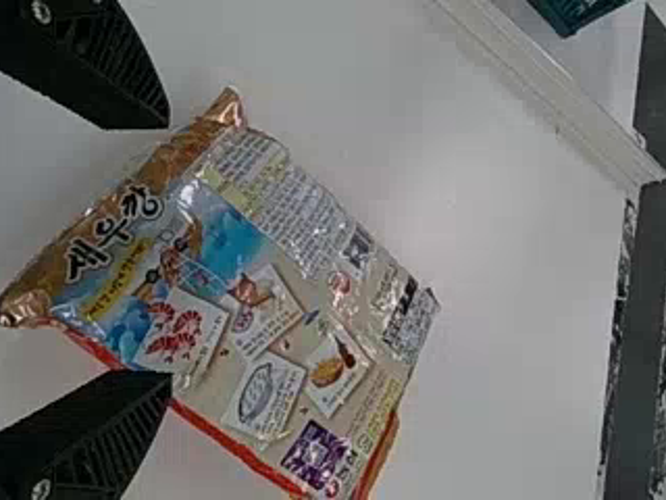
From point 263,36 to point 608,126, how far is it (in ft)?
1.238

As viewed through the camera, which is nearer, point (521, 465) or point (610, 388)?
point (521, 465)

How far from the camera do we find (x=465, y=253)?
1.262 feet

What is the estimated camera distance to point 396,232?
34.8 cm

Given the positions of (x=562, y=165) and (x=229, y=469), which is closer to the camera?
(x=229, y=469)

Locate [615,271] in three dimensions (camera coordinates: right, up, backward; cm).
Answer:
(31.7, -2.5, -50.2)

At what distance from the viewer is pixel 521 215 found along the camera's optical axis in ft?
1.414

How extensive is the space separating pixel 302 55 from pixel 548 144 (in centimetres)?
28.9

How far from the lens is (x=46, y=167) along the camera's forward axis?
229 mm

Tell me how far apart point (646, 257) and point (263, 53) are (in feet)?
7.590

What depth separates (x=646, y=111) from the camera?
2245 mm

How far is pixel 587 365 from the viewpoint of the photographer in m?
0.454

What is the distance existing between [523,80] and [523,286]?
204 millimetres

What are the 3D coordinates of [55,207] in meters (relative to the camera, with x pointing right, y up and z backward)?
(-0.140, 0.022, -0.228)

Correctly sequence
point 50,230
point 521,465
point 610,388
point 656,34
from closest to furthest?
point 50,230, point 521,465, point 610,388, point 656,34

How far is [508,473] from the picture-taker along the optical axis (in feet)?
1.241

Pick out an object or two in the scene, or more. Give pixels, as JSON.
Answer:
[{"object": "bag", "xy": [252, 303]}]

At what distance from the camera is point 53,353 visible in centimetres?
21.8
